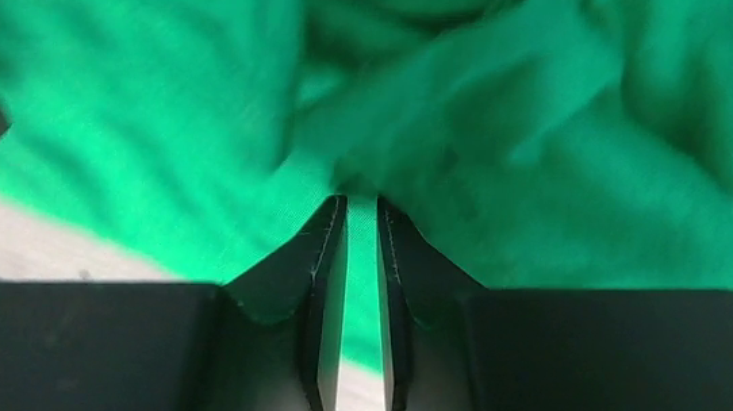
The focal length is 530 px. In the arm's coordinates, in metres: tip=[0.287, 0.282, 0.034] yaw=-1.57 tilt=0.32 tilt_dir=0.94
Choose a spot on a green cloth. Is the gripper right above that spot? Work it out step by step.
Green cloth: pixel (521, 29)
Spot straight below the gripper: (358, 207)
Offset right in the picture ≈ 0.034 m
Offset up in the picture ≈ 0.059 m
Picture right, in the arm's axes = (cos(yaw), sin(yaw)) = (cos(-1.57), sin(-1.57)) = (0.001, -1.000)
Picture up, in the arm's axes = (-sin(yaw), cos(yaw)) = (1.000, 0.001)
Move = offset right × picture right + offset up × picture up = 0.034 × (0.001, -1.000) + 0.059 × (1.000, 0.001) = (0.059, -0.034) m
Goal = tip + move = (0.287, 0.282) + (0.059, -0.034) = (0.346, 0.248) m
Distance to move = √(0.059² + (-0.034)²) = 0.068 m
Lined up (within 0.02 m)? 0.068 ≥ 0.02, so no
